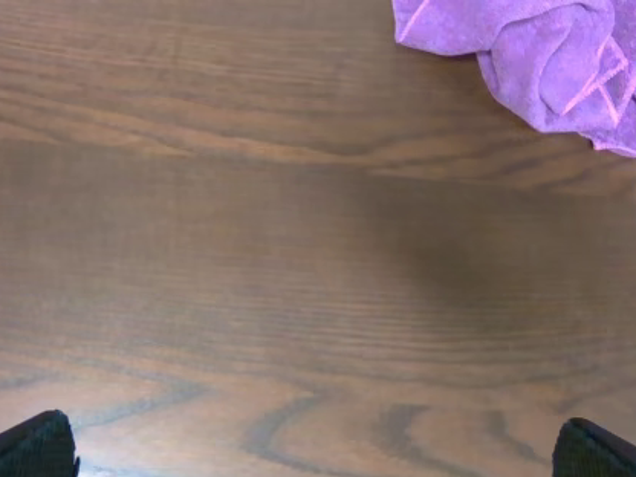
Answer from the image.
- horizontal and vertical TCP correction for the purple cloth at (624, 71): 25.5 centimeters right / 5.5 centimeters up
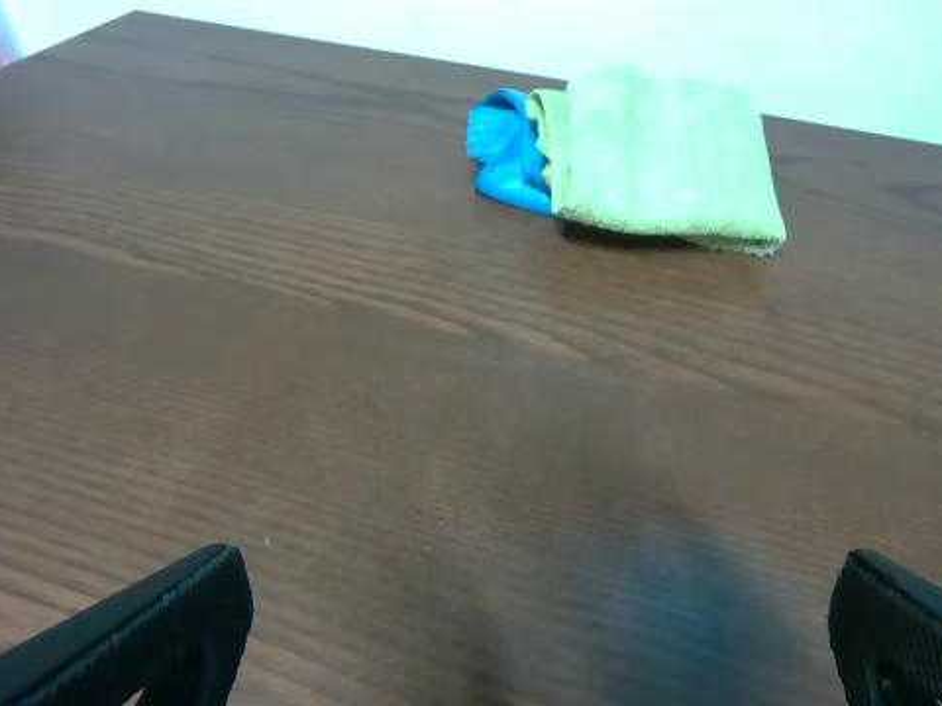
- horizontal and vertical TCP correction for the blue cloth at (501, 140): 2.3 centimeters left / 1.2 centimeters up
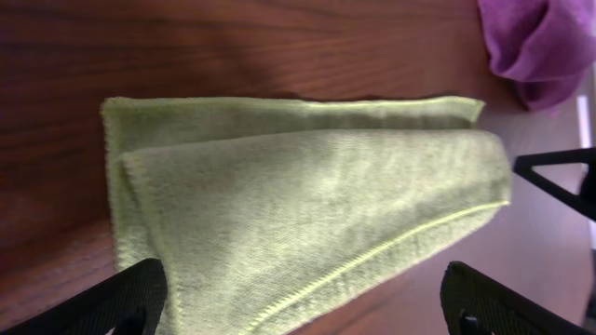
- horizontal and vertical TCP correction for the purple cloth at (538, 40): 26.5 centimeters right / 5.4 centimeters up
